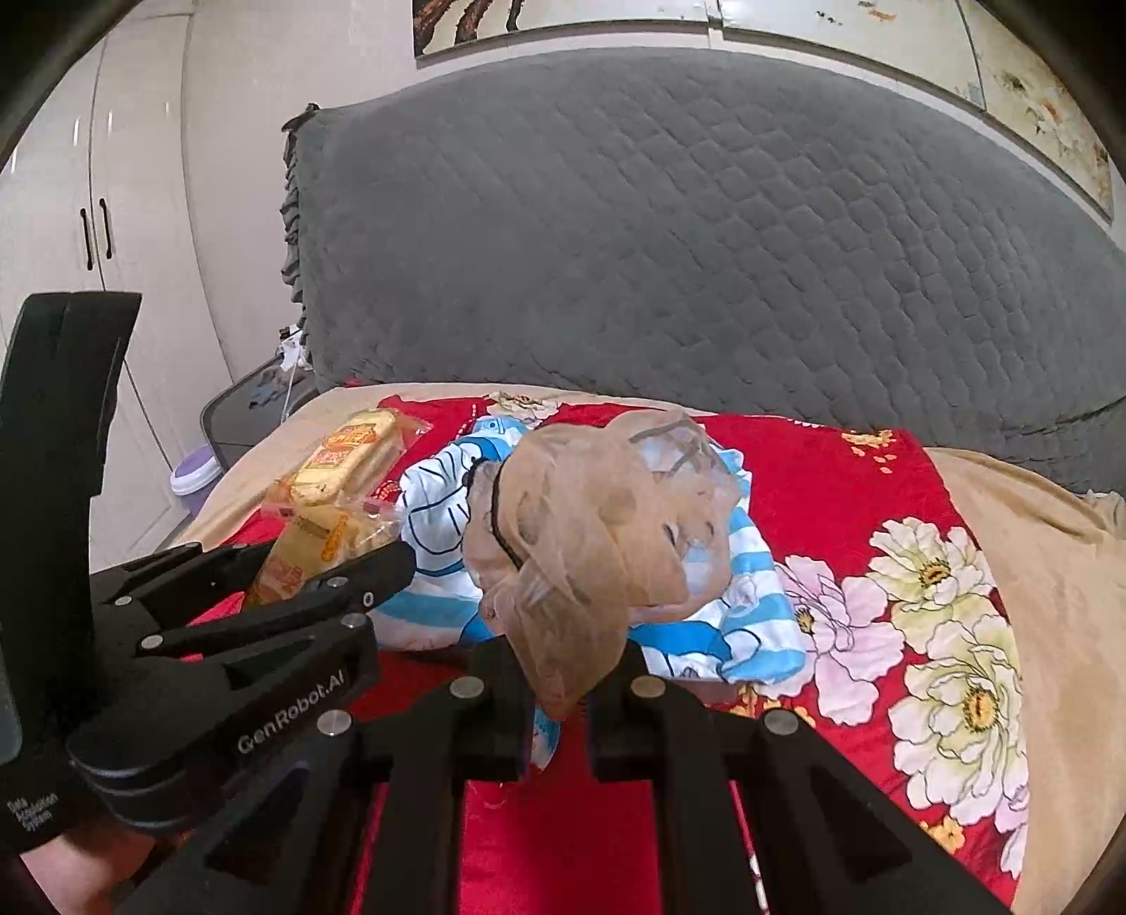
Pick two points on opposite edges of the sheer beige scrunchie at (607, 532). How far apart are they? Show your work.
Physical size ~ 5.1 cm
Opposite edges: (531, 432), (659, 621)
Size in pixels = sqrt((659 - 531)**2 + (621 - 432)**2) = 228 px
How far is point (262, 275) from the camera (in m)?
1.021
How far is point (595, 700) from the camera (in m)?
0.077
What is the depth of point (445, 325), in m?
0.672
